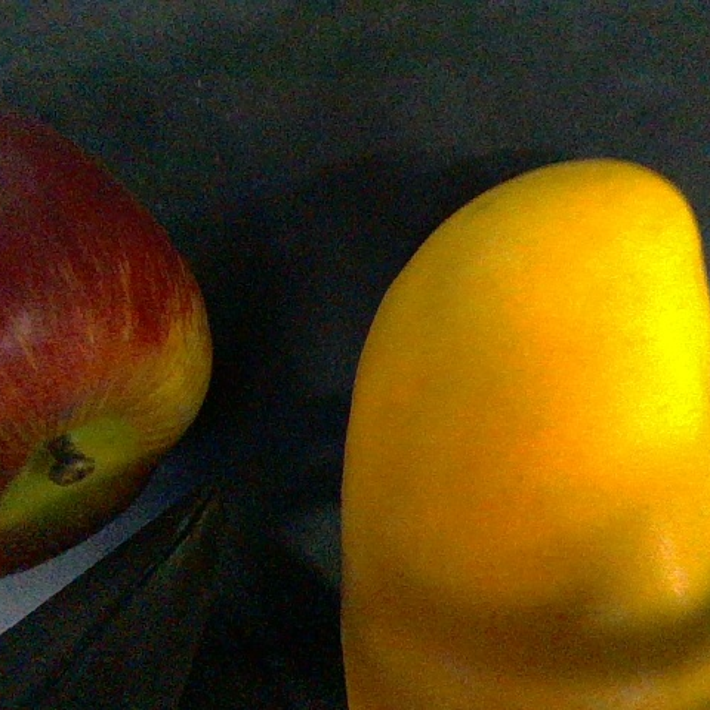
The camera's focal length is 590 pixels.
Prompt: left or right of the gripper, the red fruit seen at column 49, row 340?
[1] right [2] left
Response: 2

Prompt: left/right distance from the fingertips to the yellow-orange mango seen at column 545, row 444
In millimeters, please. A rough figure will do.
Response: 9 mm to the right

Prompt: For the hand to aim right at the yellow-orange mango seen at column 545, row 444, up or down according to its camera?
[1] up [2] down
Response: 1

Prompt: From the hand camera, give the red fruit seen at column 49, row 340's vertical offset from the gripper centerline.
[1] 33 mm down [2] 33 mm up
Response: 2

